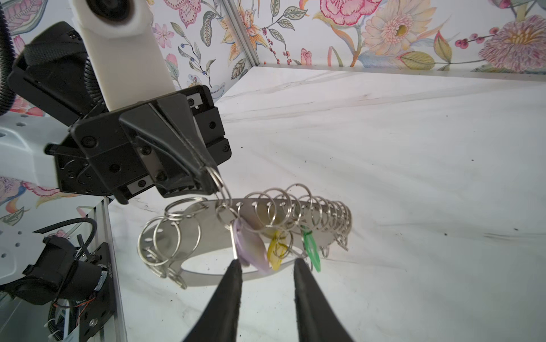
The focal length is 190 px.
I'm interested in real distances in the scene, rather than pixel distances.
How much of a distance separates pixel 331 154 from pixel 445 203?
174 millimetres

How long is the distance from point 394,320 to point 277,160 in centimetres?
29.1

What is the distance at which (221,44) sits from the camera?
2.404 feet

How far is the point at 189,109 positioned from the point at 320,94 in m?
0.432

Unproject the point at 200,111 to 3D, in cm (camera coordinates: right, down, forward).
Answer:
(-6.0, -4.3, 17.5)

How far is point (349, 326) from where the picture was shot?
219 mm

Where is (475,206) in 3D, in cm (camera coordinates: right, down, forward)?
(25.9, 5.2, 23.5)

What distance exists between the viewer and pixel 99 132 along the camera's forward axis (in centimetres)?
12.2

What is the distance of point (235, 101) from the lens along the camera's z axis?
66.8 centimetres

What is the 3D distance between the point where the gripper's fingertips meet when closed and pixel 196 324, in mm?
40

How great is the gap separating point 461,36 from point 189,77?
73.5 centimetres

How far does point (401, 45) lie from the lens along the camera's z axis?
0.419 meters

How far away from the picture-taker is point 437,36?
36.9cm

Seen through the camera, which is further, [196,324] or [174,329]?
[174,329]

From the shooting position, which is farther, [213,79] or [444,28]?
[213,79]

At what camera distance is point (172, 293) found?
0.334 m

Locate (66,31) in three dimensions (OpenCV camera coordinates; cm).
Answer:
(-16.9, -10.3, 16.1)

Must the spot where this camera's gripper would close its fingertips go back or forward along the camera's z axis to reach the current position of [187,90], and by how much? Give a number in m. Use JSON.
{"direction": "forward", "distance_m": 0.073}

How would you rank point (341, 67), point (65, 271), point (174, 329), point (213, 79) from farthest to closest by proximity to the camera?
point (213, 79) → point (341, 67) → point (65, 271) → point (174, 329)

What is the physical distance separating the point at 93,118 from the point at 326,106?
0.434 meters

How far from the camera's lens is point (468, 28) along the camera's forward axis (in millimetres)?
334

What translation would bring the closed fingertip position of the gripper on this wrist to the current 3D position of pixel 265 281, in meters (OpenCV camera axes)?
(0.001, 0.117, 0.189)

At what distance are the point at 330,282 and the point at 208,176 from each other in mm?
238

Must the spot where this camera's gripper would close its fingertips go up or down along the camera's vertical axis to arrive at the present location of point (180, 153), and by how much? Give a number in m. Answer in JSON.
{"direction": "up", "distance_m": 0.055}

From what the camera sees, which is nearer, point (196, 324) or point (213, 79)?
point (196, 324)

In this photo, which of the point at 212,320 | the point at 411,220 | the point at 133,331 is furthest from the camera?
the point at 133,331

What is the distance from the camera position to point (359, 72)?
18.98 inches
